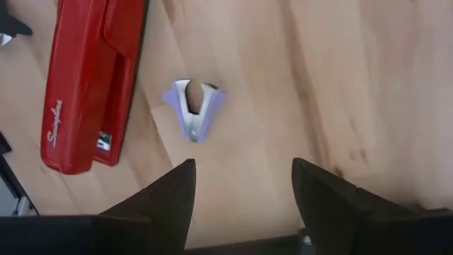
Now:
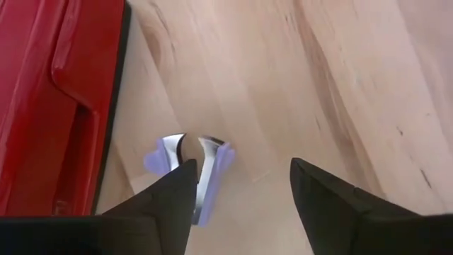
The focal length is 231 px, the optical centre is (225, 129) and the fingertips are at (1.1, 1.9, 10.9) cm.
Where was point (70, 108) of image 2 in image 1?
[113, 56]
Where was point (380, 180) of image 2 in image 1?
[323, 124]
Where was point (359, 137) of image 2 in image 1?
[313, 91]
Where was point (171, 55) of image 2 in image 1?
[182, 17]
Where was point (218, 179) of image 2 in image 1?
[212, 113]
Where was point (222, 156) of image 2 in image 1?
[216, 97]
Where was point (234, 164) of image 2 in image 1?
[224, 102]
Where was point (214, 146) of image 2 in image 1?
[210, 90]
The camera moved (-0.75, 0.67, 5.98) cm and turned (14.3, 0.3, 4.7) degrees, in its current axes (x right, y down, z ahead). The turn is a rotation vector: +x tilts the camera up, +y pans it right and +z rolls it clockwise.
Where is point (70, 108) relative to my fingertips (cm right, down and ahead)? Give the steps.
In image 1: (113, 56)
Lens distortion: small
With the camera's turn undone = (113, 56) rotated by (-14.3, -0.3, -4.7) degrees = (113, 125)
Disparity in x = 113 - 70 = 43 px
Pixels from centre = 113 - 225 = -112 px
Depth = (focal length × move right - pixels from centre × move ahead) / disparity = (231 × (-0.75) - (-112) × 5.98) / 43 = (-173.25 - (-669.76)) / 43 = 496.51 / 43 = 11.5 cm
Right of the camera = (x - centre x) × depth / focal length = (70 - 225) × 11.5 / 231 = -7.7 cm
Down from the camera = (y - centre y) × depth / focal length = (108 - 129) × 11.5 / 231 = -1.0 cm
Offset = (right, down, depth) - fingertips = (-7.7, -1.0, 11.5) - (1.1, 1.9, 10.9) = (-8.8, -2.9, 0.6) cm
Between the fingers? no
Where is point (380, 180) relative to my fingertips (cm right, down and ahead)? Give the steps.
In image 1: (323, 124)
Lens distortion: small
With the camera's turn undone = (323, 124) rotated by (-14.3, -0.3, -4.7) degrees = (325, 174)
Disparity in x = 325 - 380 = -55 px
Pixels from centre = 325 - 225 = 100 px
Depth = (focal length × move right - pixels from centre × move ahead) / disparity = (231 × (-0.75) - 100 × 5.98) / (-55) = (-173.25 - 598) / (-55) = -771.25 / (-55) = 14.0 cm
Right of the camera ≈ 9.5 cm
Down from the camera ≈ 3.2 cm
Offset = (right, down, depth) - fingertips = (9.5, 3.2, 14.0) - (1.1, 1.9, 10.9) = (8.4, 1.3, 3.1) cm
Between the fingers? no
